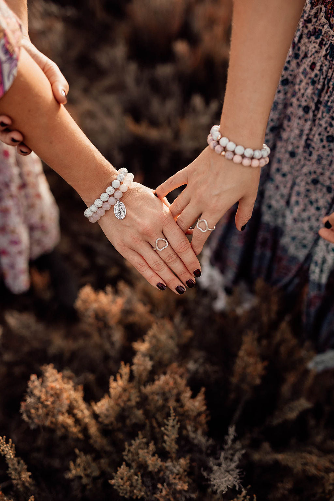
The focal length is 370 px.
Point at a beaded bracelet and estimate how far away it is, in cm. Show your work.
Location: (237, 150)
Edge pixels: (207, 138), (268, 162)
Apparent size = √((268 − 207)² + (162 − 138)²) = 66 px
Actual size ≈ 6.9 cm
Depth = focal length × actual size ÷ apparent size = 370 × 6.9 ÷ 66 = 38.7 cm
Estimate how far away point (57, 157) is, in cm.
39.3
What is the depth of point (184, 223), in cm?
43.8
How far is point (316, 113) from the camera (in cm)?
42.5
